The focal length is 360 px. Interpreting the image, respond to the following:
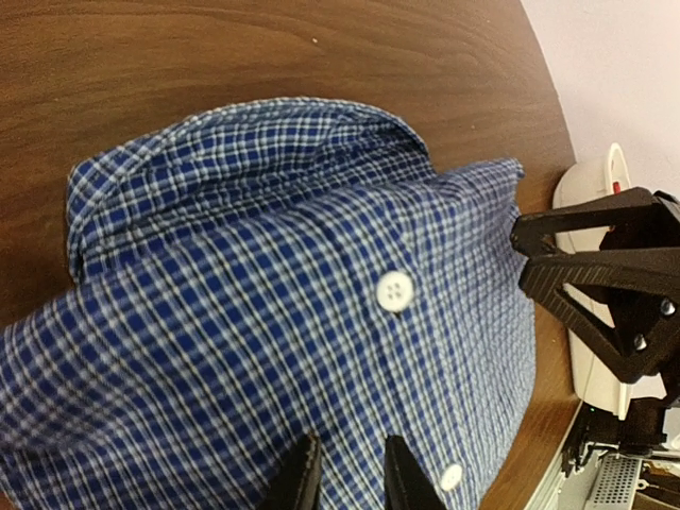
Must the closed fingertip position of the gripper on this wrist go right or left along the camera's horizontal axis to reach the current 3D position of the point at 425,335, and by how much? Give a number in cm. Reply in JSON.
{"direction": "right", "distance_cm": 2.6}

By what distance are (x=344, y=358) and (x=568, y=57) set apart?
2.102 ft

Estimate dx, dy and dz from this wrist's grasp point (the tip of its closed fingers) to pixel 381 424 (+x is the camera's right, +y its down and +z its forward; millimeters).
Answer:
(10, 0, 17)

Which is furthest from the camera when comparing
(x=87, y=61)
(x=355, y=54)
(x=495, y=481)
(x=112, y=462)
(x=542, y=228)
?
(x=495, y=481)

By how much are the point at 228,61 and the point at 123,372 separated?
127 millimetres

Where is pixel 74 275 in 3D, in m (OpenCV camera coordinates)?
(-0.082, 0.003, 0.085)

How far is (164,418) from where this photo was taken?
77 millimetres

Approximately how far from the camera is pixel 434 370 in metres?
0.126

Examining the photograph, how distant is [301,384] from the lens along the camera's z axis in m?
0.095

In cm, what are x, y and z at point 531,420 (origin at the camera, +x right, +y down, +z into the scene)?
(18.4, 15.6, 30.6)

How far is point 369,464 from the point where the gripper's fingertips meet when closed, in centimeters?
1.8

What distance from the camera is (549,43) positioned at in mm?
463

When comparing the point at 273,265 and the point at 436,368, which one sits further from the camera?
the point at 436,368

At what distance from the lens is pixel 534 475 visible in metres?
0.323

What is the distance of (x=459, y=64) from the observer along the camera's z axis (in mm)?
253

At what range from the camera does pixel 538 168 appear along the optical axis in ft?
1.131

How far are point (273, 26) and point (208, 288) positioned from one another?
13.6 cm

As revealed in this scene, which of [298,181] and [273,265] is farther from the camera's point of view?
[298,181]

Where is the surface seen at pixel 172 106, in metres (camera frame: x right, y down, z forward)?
(-0.067, -0.060, 0.115)

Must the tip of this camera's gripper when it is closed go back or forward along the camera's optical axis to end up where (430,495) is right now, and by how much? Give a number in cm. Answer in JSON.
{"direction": "back", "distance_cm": 3.2}

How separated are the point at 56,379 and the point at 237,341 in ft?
0.166

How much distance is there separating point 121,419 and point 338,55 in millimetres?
188

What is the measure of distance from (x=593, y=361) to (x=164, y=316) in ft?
1.476

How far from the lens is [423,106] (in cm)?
21.4

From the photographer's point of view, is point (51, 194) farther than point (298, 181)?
No

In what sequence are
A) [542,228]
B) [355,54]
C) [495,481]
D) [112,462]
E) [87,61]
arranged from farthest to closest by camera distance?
[495,481]
[355,54]
[542,228]
[87,61]
[112,462]

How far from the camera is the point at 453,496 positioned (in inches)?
5.33
